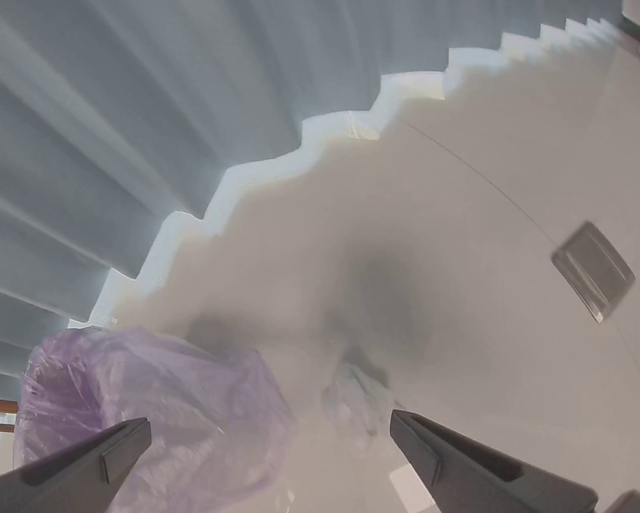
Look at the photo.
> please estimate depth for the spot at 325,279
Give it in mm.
Roughly 380 mm.
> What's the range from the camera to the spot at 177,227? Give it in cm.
I'd say 53.5 cm.
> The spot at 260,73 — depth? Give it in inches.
It's 14.9 in away.
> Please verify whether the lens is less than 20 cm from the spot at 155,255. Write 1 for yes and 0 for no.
0
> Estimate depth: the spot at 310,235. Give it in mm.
419 mm from the camera.
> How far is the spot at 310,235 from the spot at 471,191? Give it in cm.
About 24.9 cm, straight-line.
